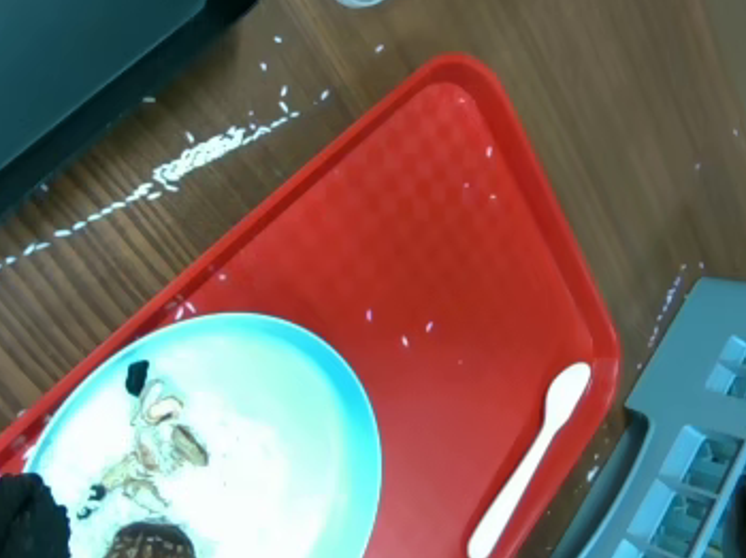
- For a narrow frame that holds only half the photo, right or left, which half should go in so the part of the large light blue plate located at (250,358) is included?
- left
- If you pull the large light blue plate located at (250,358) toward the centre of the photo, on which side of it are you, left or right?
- right
